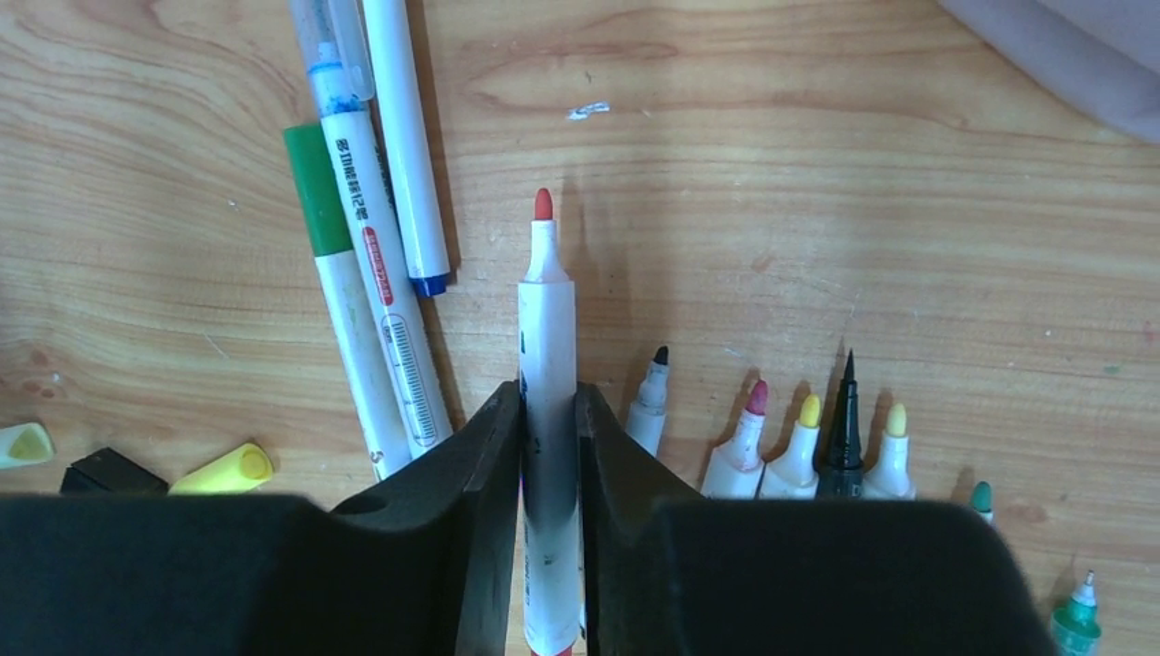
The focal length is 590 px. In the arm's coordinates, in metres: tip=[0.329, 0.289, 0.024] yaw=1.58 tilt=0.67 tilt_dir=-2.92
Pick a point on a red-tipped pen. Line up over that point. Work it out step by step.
Red-tipped pen: pixel (542, 194)
Spot straight below the gripper: (550, 401)
Error right in the image ~ -0.001 m
Error up in the image ~ 0.051 m
Image right, in the arm's axes = (cos(yaw), sin(yaw)) = (cos(1.58), sin(1.58)) = (-0.009, 1.000)
Image up, in the arm's axes = (-sin(yaw), cos(yaw)) = (-1.000, -0.009)
Move = error right * image right + error up * image up = -0.001 * (-0.009, 1.000) + 0.051 * (-1.000, -0.009) = (-0.051, -0.001) m
Target = tip + move = (0.329, 0.289) + (-0.051, -0.001) = (0.278, 0.288) m
Length of the move = sqrt((-0.051)**2 + (-0.001)**2) = 0.051 m
Already lined up (within 0.02 m)? 0.051 >= 0.02, so no
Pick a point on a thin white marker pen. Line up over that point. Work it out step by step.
Thin white marker pen: pixel (545, 287)
Spot straight below the gripper: (550, 401)
Error right in the image ~ 0.002 m
Error up in the image ~ 0.032 m
Image right, in the arm's axes = (cos(yaw), sin(yaw)) = (cos(1.58), sin(1.58)) = (-0.009, 1.000)
Image up, in the arm's axes = (-sin(yaw), cos(yaw)) = (-1.000, -0.009)
Move = error right * image right + error up * image up = 0.002 * (-0.009, 1.000) + 0.032 * (-1.000, -0.009) = (-0.032, 0.002) m
Target = tip + move = (0.329, 0.289) + (-0.032, 0.002) = (0.297, 0.291) m
Length of the move = sqrt((-0.032)**2 + 0.002**2) = 0.032 m
Already lined up (within 0.02 m)? 0.032 >= 0.02, so no
